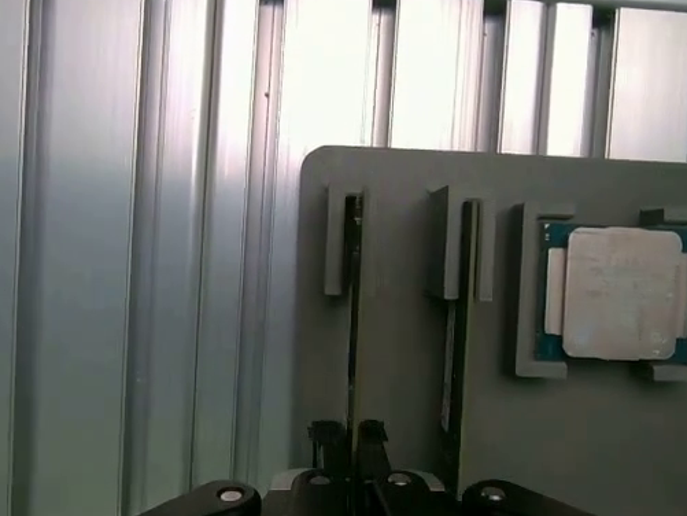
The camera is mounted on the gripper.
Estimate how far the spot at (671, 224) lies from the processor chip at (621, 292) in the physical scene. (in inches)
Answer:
Somewhere around 1.2 in.
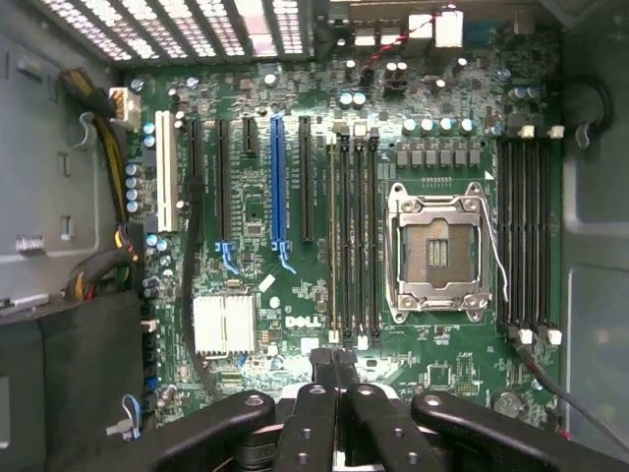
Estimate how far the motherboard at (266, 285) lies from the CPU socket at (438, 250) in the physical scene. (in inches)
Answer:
Somewhere around 5.1 in.
